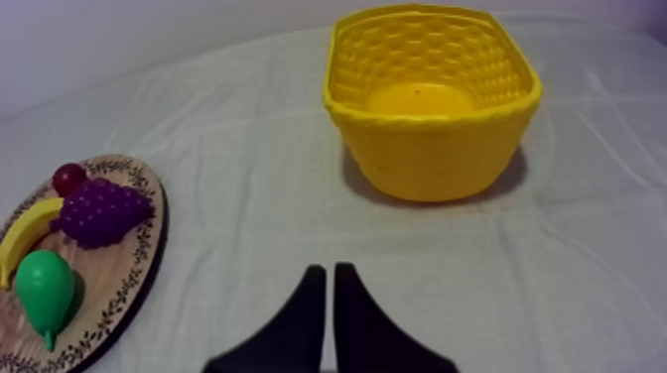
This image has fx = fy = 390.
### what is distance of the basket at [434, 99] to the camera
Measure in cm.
Somewhere near 44.1 centimeters.

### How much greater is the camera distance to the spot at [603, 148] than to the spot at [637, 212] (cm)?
I'd say 6.4 centimeters.

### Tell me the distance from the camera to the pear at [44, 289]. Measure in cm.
Close to 25.4 centimeters.

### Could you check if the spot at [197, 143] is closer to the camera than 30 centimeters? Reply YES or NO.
NO

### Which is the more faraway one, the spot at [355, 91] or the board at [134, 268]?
The spot at [355, 91] is the farther one.

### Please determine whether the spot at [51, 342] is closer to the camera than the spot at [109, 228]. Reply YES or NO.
YES

